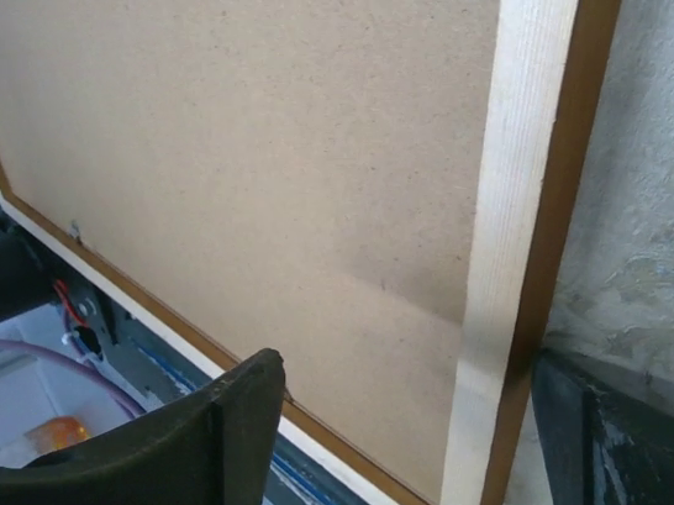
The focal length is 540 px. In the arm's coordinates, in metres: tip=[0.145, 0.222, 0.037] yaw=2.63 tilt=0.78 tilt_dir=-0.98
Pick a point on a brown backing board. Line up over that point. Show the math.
Brown backing board: pixel (247, 141)
Going straight down, the gripper lands at: (448, 330)
Offset right in the image ~ -0.089 m
Offset up in the image ~ 0.040 m
Image right, in the arm's axes = (cos(yaw), sin(yaw)) = (cos(2.63), sin(2.63)) = (-0.872, 0.490)
Image up, in the arm's axes = (-sin(yaw), cos(yaw)) = (-0.490, -0.872)
Move = offset right * image right + offset up * image up = -0.089 * (-0.872, 0.490) + 0.040 * (-0.490, -0.872) = (0.058, -0.078) m
New position = tip + move = (0.145, 0.222) + (0.058, -0.078) = (0.203, 0.144) m
Distance to move = sqrt(0.058**2 + (-0.078)**2) = 0.097 m
Lined up to begin with (within 0.02 m)? 0.097 >= 0.02, so no
